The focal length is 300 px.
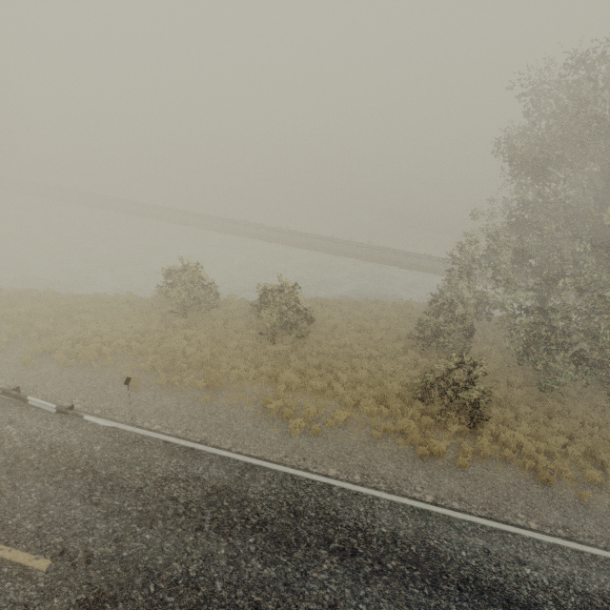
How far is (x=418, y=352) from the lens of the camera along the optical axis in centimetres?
1703

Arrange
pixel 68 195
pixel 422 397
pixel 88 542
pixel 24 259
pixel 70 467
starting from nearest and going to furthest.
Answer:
pixel 88 542 → pixel 70 467 → pixel 422 397 → pixel 24 259 → pixel 68 195

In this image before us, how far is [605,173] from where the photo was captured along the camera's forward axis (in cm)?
1400

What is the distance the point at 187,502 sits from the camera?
7887 mm

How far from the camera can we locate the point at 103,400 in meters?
10.8

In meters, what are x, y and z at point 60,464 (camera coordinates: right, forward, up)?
(-6.67, 8.32, -4.36)

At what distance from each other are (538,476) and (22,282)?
2758 cm

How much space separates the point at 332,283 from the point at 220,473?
19.3 m

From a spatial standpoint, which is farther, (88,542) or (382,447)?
(382,447)

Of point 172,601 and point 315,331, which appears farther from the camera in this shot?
point 315,331

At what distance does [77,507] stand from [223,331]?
9.13 m

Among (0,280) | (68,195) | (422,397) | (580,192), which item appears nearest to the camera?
(422,397)

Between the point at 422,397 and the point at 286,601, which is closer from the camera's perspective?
the point at 286,601

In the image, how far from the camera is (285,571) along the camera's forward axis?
683 centimetres

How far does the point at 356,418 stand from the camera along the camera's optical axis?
38.5 feet

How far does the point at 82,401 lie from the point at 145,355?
318 cm

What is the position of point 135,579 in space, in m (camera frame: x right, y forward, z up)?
(-3.52, 6.35, -5.70)

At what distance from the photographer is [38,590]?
5.99 metres

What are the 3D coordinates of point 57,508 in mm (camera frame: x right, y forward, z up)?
(-5943, 7328, -4889)

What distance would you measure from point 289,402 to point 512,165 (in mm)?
15478

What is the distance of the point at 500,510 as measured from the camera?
9164mm

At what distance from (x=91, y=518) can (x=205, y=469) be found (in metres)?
2.71
